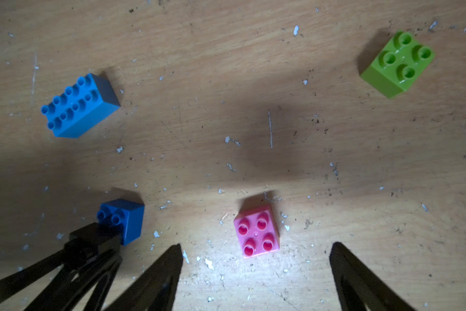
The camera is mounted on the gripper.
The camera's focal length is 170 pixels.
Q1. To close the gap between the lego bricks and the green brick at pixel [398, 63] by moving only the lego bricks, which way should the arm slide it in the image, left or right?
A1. right

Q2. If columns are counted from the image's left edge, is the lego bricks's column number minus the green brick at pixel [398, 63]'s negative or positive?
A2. negative

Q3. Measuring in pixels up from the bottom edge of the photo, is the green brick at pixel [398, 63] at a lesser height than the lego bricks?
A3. no

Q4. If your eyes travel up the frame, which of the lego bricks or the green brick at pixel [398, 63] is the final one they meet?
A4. the green brick

